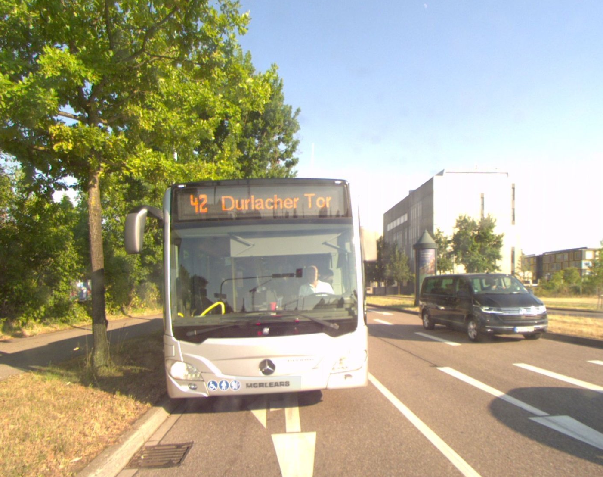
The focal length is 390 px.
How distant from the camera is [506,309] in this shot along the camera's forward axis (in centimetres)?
989

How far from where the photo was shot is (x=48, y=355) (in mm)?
9018

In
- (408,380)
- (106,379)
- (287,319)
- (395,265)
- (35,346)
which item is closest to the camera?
(287,319)

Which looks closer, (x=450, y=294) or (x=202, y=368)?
(x=202, y=368)

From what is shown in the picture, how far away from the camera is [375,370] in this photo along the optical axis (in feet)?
24.8

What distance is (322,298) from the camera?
5.60m

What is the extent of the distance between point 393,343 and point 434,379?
4646 millimetres

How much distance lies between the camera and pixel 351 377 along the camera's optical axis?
15.1 feet

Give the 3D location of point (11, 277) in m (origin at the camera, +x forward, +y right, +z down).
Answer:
(11.76, -8.56, 1.20)

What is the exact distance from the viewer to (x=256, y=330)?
4.46 metres

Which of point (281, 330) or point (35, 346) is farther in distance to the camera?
point (35, 346)

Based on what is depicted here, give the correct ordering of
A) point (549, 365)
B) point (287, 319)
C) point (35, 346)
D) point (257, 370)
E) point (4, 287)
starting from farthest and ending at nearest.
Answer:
point (4, 287) > point (35, 346) > point (549, 365) > point (287, 319) > point (257, 370)

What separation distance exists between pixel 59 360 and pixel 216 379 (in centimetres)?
615

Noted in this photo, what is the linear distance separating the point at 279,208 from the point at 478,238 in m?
49.2

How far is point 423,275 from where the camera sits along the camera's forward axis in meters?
26.4

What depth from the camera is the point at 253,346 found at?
14.2 feet

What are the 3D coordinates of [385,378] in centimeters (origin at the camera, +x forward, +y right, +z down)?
(694, 158, 258)

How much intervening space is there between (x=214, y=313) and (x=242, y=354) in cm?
254

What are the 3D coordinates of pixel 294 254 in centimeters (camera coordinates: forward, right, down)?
(490, -7, 21)

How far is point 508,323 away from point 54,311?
47.9ft

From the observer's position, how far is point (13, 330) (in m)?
11.7

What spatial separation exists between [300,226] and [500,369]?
17.9ft

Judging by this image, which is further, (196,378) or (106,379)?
(106,379)
